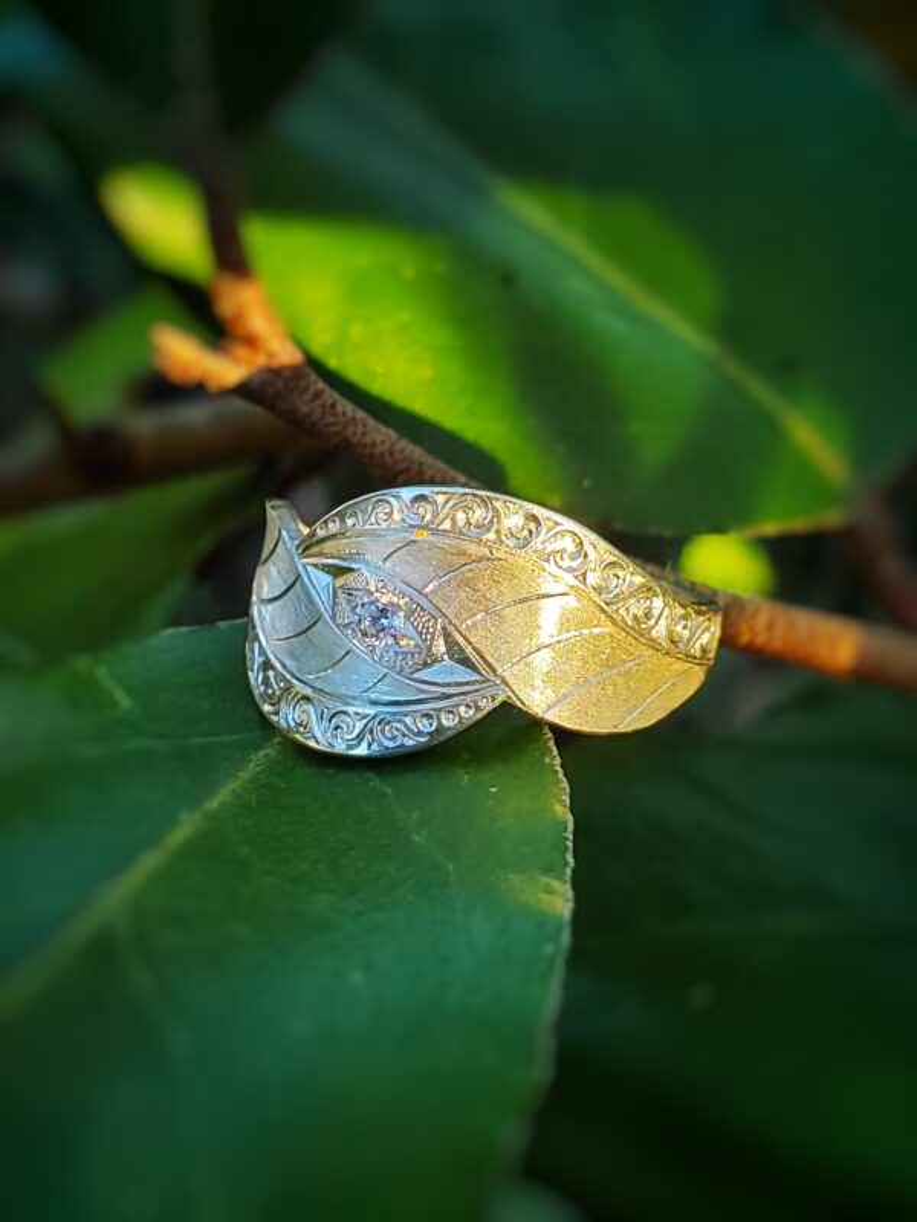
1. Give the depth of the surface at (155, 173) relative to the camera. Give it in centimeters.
10.4 centimeters.
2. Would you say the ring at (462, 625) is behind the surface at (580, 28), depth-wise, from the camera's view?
No.
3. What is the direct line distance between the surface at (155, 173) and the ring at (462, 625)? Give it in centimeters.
4.0 centimeters.
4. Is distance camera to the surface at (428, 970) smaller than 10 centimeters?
Yes.
